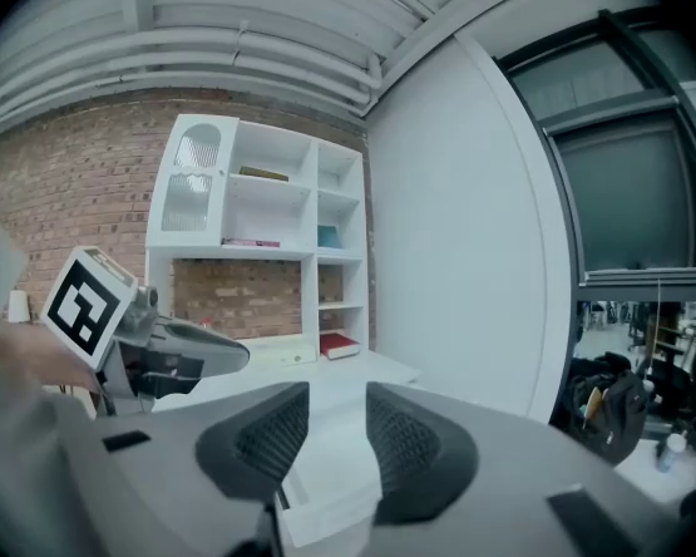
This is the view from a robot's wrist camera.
the surface at (x=305, y=217) rearward offset from the surface at (x=485, y=334) (cm)	22.3
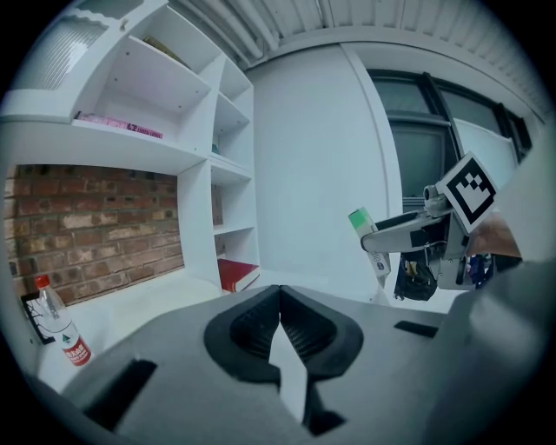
the surface at (x=300, y=234) rearward offset from the surface at (x=198, y=120) (cm)	49.6
